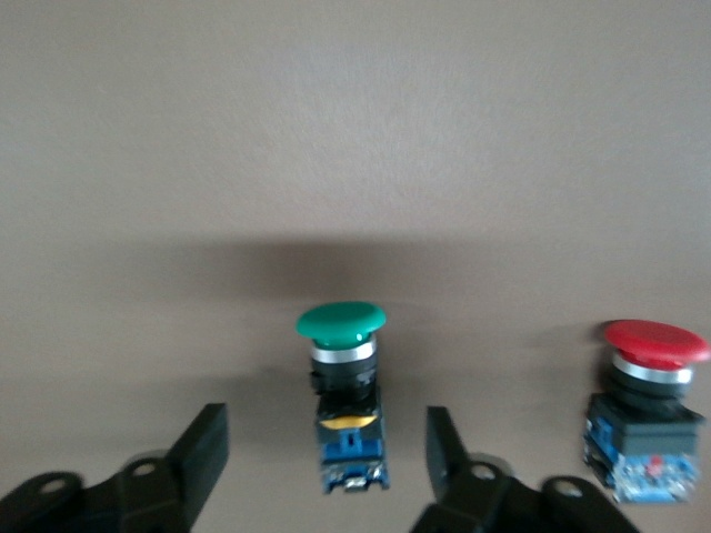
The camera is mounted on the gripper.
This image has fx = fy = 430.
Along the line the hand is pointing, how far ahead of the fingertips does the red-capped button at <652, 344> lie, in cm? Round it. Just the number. 2
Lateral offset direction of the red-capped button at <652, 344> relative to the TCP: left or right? right
